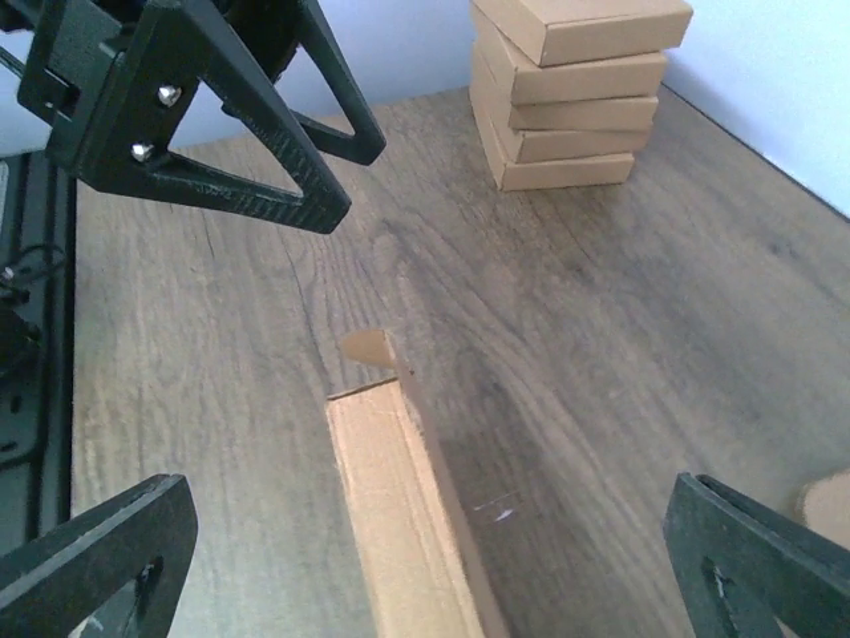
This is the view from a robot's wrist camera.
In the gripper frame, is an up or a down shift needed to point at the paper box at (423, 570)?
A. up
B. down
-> B
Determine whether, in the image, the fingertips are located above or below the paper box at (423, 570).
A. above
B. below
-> A
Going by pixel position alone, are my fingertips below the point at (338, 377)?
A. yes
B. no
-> A
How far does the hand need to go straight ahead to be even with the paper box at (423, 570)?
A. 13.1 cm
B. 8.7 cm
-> B
